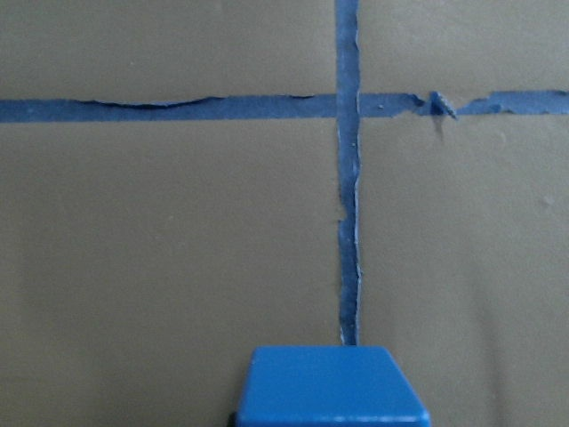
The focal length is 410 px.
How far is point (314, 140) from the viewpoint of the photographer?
170 millimetres

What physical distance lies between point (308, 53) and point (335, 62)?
0.012 metres

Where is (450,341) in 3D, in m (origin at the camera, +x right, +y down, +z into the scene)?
(0.068, 0.053, 0.169)

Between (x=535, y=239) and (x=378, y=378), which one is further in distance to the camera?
(x=535, y=239)

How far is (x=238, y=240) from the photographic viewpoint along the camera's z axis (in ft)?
0.559

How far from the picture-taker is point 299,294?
0.558 ft

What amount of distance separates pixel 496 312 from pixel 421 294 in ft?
0.103

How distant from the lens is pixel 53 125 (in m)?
0.172

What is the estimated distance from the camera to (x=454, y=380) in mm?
169

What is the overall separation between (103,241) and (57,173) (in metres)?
0.034

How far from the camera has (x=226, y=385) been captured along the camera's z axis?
0.171 m

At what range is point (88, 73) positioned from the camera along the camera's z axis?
171 mm

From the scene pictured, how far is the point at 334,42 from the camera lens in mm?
170

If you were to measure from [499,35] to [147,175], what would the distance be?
0.156 m

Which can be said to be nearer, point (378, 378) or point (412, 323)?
point (378, 378)

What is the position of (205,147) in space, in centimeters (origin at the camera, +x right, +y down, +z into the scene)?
(-3.3, -2.7, 17.1)

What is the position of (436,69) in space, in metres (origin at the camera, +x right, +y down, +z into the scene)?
(0.062, -0.058, 0.169)

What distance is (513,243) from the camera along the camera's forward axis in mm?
168

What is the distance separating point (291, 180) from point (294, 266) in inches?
1.41

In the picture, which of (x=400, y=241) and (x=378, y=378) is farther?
(x=400, y=241)
